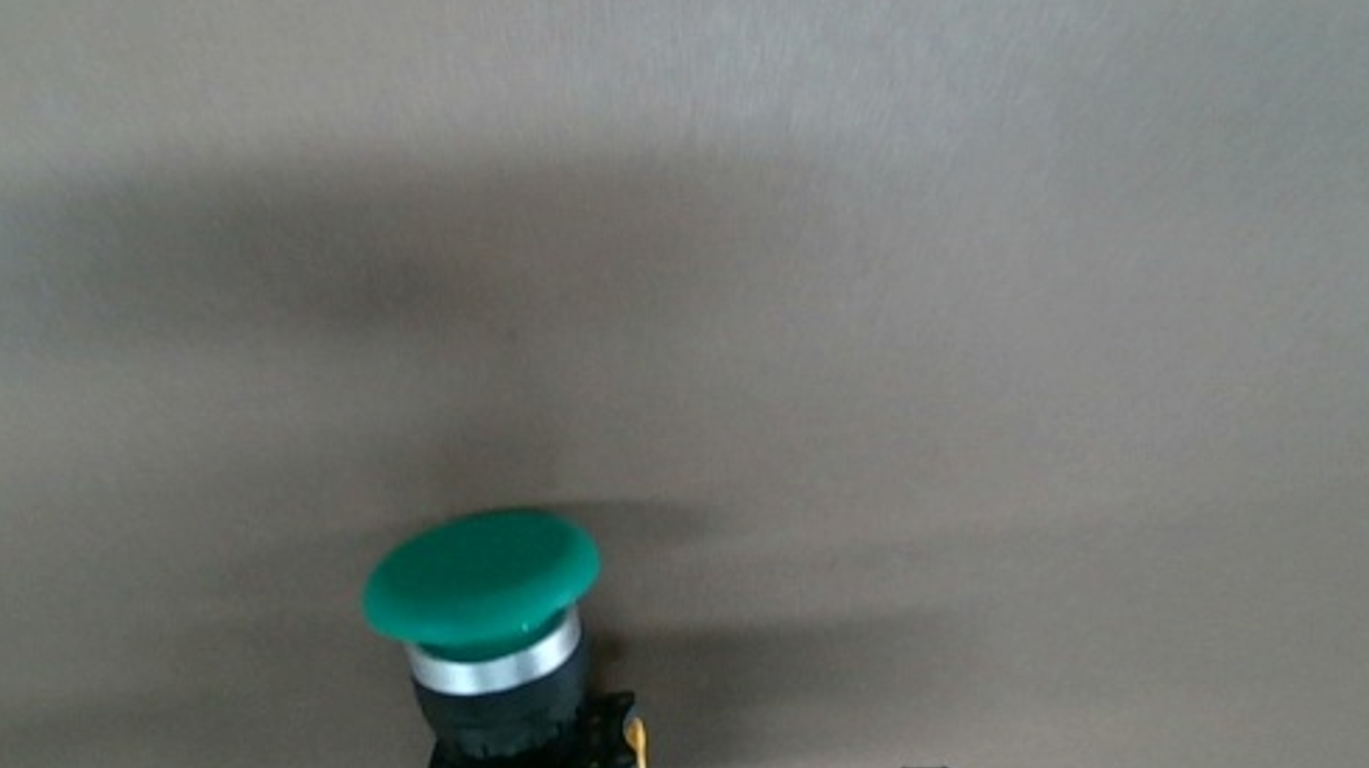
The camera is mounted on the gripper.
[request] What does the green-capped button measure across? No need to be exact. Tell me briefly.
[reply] Side to side, the width of the green-capped button is about 38 mm.
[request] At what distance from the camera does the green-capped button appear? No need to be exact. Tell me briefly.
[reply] Relative to the camera, the green-capped button sits at a depth of 171 mm.
